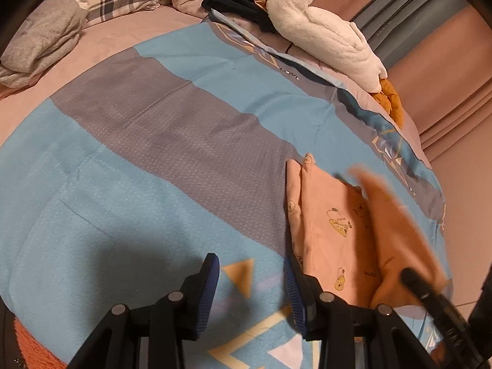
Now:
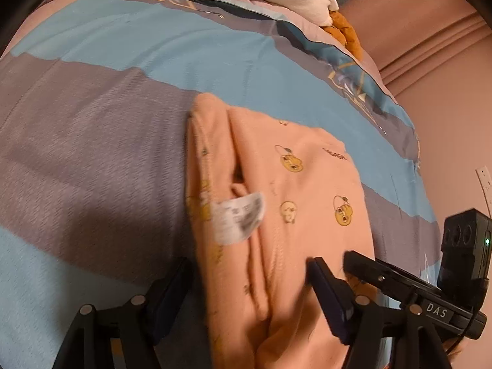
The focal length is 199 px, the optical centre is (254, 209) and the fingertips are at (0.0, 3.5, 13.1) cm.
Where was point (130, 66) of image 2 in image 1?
[249, 112]
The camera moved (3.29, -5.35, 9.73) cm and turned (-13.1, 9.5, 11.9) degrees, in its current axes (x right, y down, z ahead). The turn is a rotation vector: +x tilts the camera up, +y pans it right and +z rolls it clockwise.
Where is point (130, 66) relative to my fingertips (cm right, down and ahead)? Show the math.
In image 1: (249, 112)
Lens distortion: too large to triangulate
Depth by eye ≈ 12.4 cm
Right of the camera ≈ -11.8 cm
Down from the camera ≈ -13.7 cm
Offset = (right, down, depth) - fingertips = (-11.8, -13.7, 12.4) - (0.0, 3.5, 13.1) = (-11.8, -17.2, -0.7) cm
Would the fingertips close on that exact spot? no
